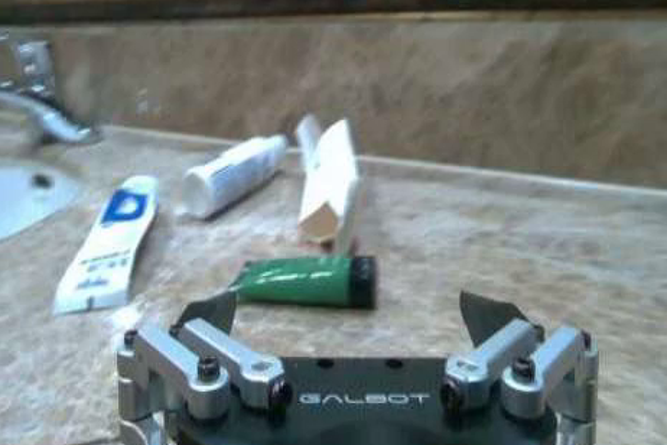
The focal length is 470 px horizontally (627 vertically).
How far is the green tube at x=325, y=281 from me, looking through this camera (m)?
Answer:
It's roughly 0.312 metres from the lens.
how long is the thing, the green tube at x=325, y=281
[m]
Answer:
That's around 0.095 metres.
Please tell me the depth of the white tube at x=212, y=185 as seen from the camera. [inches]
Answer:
That's 17.2 inches.
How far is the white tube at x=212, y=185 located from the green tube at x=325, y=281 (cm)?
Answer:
16.7 centimetres
